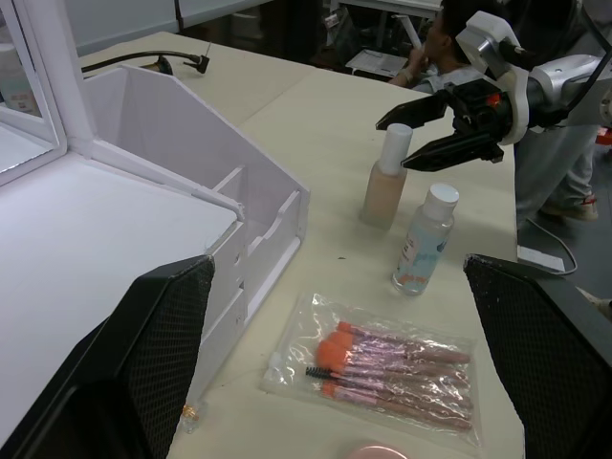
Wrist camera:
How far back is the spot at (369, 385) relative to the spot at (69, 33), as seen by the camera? 63 mm
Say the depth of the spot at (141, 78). 324 mm
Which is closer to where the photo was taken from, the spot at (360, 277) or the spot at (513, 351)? The spot at (513, 351)
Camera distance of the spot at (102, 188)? 216 mm
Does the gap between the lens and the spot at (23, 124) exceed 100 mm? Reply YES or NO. YES
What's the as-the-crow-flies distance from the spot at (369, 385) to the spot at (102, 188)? 214 mm
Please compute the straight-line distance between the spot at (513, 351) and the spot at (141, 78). 344 mm
